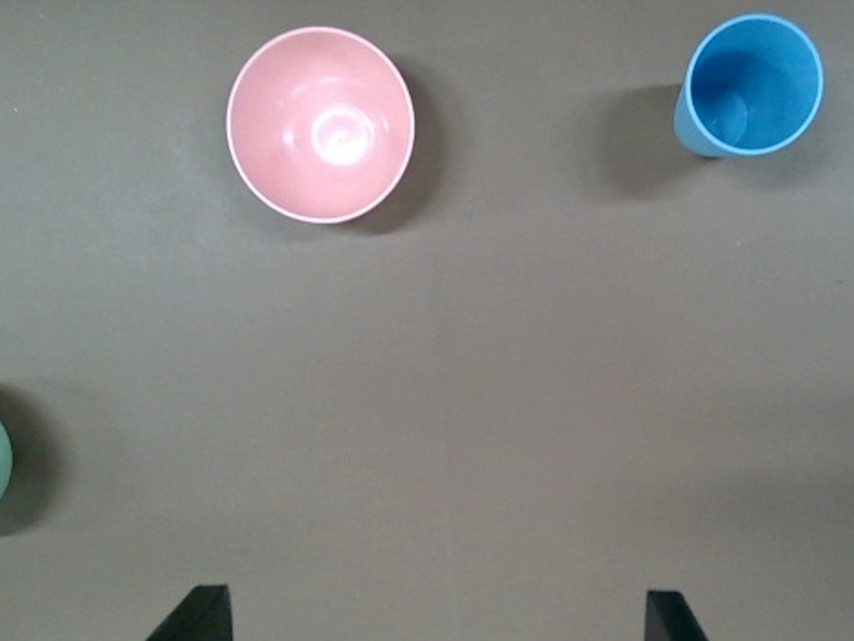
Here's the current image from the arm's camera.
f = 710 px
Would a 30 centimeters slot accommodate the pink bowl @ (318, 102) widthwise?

yes

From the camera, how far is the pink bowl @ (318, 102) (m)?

0.541 meters

